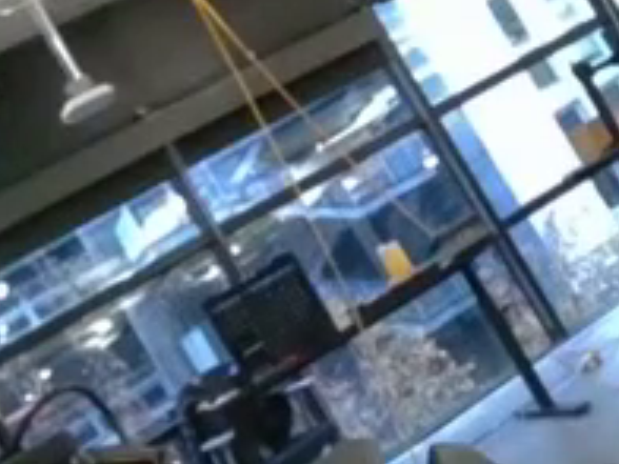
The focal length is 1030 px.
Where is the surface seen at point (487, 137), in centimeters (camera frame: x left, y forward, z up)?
(-83.1, 481.5, 43.5)

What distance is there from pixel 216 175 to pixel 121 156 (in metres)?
0.423

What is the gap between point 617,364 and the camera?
15.386 ft

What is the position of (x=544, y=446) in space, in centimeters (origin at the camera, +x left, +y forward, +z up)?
(-98.4, 422.4, -89.9)

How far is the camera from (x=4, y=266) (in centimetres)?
442.0

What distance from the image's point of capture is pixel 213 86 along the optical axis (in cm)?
469.3

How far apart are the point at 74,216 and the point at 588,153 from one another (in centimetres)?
236.2

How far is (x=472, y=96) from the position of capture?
481.6cm

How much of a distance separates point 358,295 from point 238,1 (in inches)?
56.87

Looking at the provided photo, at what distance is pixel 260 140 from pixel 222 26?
54.3cm

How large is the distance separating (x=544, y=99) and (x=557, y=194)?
473 millimetres

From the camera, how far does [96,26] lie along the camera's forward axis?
4.650 m

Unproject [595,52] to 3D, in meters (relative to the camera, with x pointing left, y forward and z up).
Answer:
(-1.348, 4.883, 0.842)

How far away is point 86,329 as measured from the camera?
443.1 centimetres

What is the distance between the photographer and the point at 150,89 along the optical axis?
464.3 centimetres

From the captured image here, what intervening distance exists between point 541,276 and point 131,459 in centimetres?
427.2

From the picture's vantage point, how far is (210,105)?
467.6 centimetres

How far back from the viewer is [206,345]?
4.505 m
